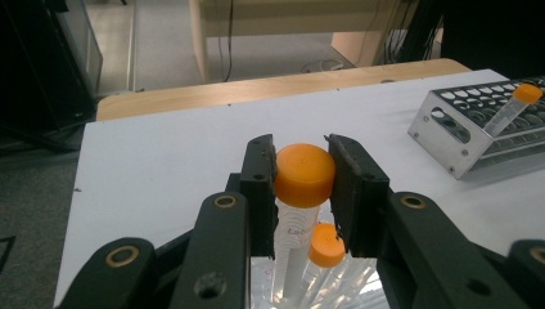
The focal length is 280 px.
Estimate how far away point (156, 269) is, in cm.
6.2
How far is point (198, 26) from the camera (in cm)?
151.1
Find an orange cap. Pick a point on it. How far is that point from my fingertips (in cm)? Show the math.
Where the fingertips would meet: pixel (297, 170), depth ≈ 11.2 cm
Orange cap: pixel (325, 252), depth ≈ 13.6 cm
Ahead = object depth - fingertip depth = 13.6 - 11.2 = 2.4 cm
Right of the fingertips ≈ 1.6 cm
Down from the fingertips ≈ 4.2 cm
Total distance = √(ahead² + right² + down²) = √(2.4² + 1.6² + 4.2²) = 5.1 cm
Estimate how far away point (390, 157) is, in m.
0.378
